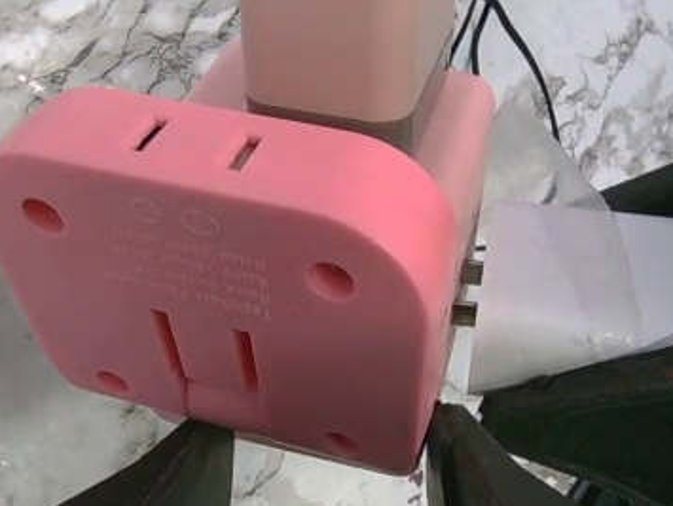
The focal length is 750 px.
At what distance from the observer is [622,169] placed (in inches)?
19.13

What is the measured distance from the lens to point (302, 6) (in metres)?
0.103

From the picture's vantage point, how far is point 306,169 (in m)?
0.088

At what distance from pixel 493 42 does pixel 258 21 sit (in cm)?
30.6

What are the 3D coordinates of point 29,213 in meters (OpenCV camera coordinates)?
(-0.039, -0.005, 0.097)

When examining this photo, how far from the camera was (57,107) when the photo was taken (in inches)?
3.84

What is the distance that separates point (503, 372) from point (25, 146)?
9.1 cm

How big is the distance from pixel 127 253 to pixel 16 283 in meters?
0.022

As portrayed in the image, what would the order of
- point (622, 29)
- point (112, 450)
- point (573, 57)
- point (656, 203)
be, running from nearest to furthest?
point (656, 203) < point (112, 450) < point (573, 57) < point (622, 29)

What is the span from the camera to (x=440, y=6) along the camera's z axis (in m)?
0.114

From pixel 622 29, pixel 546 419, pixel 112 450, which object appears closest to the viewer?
pixel 546 419

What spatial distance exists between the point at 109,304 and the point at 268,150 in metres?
0.034

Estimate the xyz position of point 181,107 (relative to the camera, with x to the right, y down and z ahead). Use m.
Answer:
(-0.019, -0.018, 0.097)

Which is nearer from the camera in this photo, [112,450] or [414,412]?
[414,412]

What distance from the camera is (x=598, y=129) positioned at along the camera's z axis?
1.524 ft

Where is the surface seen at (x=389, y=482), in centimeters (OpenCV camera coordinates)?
(2.3, 9.9, 31.3)

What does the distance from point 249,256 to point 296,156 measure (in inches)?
0.52

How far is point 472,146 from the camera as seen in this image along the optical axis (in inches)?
5.14

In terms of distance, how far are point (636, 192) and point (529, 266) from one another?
36mm

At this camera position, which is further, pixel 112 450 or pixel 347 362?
pixel 112 450

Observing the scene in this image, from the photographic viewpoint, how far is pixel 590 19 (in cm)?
46.3

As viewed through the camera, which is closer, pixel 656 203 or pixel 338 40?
pixel 338 40

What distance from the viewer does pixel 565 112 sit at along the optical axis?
1.433 ft
